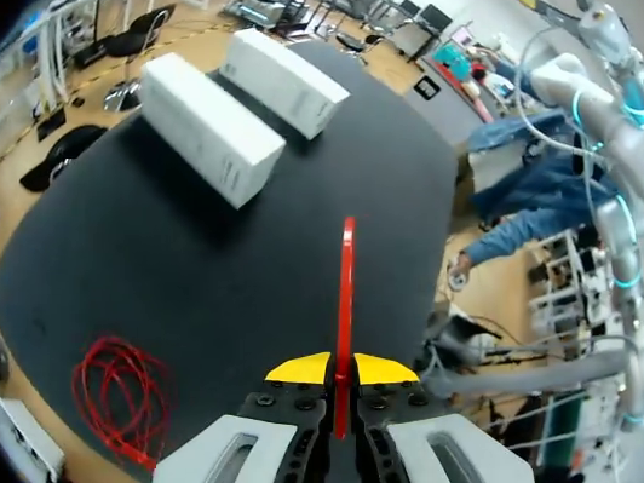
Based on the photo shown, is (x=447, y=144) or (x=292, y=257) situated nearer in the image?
(x=292, y=257)

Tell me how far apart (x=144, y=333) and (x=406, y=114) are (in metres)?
0.901

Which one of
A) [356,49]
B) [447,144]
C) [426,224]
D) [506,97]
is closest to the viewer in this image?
[426,224]

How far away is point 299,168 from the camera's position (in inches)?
17.88

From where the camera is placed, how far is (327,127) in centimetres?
53.7

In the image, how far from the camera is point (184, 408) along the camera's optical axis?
0.234 metres

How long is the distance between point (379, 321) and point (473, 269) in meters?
2.034

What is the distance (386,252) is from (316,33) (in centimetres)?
318.0

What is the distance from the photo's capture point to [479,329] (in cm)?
98.8

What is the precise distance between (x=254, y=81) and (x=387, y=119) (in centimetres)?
41.7

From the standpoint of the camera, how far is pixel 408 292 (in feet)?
1.534

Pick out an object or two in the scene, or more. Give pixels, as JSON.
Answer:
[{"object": "tape", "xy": [348, 298]}]

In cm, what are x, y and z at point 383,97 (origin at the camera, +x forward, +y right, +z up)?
(73.6, 19.2, 47.9)

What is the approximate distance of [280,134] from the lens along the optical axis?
464mm

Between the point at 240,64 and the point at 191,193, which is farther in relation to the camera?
the point at 240,64

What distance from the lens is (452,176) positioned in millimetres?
737

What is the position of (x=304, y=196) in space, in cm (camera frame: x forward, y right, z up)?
(43.7, -3.1, 7.7)

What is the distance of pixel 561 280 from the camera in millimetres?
2838
